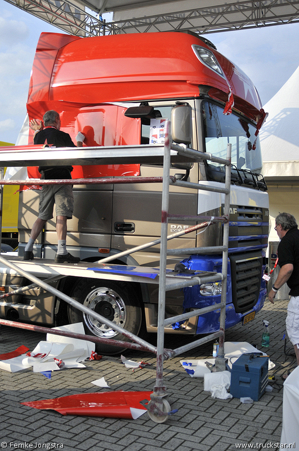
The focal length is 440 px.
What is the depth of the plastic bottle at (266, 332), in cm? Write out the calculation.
Opposite edges: (266, 320), (265, 347)
Real span: about 33.4 cm
Span in pixels = sqrt((266 - 265)^2 + (347 - 320)^2) = 27 px
Depth = focal length * real span / span in pixels = 440 * 33.4 / 27 = 544.3 cm
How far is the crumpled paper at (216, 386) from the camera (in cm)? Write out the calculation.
Opposite edges: (203, 384), (230, 384)
Real span: about 24.6 cm
Span in pixels = 230 - 203 = 27 px
Depth = focal length * real span / span in pixels = 440 * 24.6 / 27 = 400.9 cm
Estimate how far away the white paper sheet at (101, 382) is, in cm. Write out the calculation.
Opposite edges: (90, 383), (110, 386)
Real span: about 18.4 cm
Span in pixels = sqrt((110 - 90)^2 + (386 - 383)^2) = 20 px
Depth = focal length * real span / span in pixels = 440 * 18.4 / 20 = 404.8 cm
